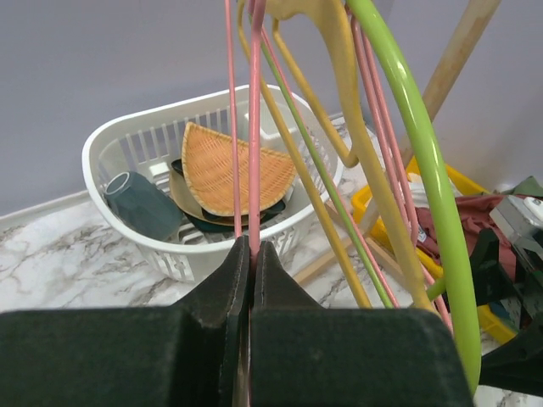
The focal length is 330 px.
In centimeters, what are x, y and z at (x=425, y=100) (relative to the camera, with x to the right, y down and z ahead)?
(18.3, -12.9, 39.8)

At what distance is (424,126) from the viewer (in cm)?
11.0

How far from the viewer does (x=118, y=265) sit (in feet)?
1.887

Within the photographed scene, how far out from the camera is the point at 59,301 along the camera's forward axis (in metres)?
0.529

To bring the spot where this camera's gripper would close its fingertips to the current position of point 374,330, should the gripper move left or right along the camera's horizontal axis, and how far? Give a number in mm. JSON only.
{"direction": "right", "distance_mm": 16}

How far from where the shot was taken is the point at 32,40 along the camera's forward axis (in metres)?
0.456

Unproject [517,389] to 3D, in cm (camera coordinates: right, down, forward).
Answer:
(22.0, 16.5, 29.7)

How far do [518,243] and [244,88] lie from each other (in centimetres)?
53.7

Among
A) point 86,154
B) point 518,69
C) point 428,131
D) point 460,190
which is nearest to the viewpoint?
point 428,131

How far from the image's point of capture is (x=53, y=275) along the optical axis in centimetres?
55.5

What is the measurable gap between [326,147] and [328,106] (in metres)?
0.326

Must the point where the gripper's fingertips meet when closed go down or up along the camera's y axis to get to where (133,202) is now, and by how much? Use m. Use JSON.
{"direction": "up", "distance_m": 0.027}

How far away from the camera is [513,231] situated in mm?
267

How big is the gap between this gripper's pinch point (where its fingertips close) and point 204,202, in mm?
394

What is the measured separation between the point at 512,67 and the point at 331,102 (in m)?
0.394

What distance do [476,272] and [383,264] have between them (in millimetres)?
274

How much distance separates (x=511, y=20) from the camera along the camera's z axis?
1.855 ft

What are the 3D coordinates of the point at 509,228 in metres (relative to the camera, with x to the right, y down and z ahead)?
(0.195, 0.017, 0.271)

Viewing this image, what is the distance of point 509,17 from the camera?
0.566 meters

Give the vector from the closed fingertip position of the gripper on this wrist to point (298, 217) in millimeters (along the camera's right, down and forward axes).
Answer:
(41, -5, 320)

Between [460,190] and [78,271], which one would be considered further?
[460,190]

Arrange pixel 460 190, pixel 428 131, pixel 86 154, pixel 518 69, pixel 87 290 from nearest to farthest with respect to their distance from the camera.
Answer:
pixel 428 131 → pixel 86 154 → pixel 87 290 → pixel 518 69 → pixel 460 190

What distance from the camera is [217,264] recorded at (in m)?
0.497

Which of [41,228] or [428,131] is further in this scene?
[41,228]

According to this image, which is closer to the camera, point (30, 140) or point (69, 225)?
point (30, 140)

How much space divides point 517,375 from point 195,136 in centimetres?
56.9

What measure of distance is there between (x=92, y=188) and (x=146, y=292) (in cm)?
19.2
